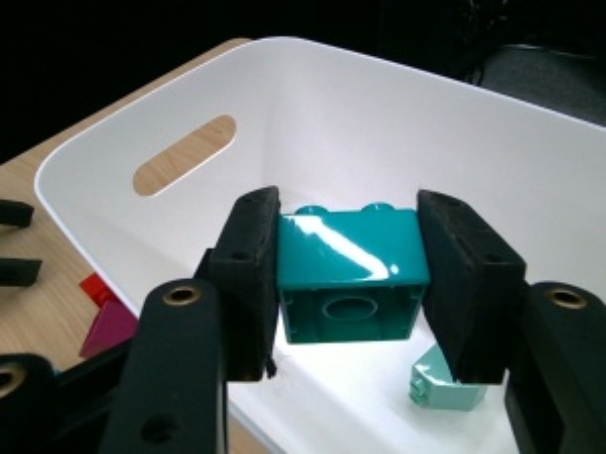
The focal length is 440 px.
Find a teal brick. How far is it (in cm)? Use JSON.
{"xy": [348, 273], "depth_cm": 9.3}
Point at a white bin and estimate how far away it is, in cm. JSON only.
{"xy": [590, 172], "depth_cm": 19.8}
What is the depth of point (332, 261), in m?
0.095
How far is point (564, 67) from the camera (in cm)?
166.7
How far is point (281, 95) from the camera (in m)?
0.313
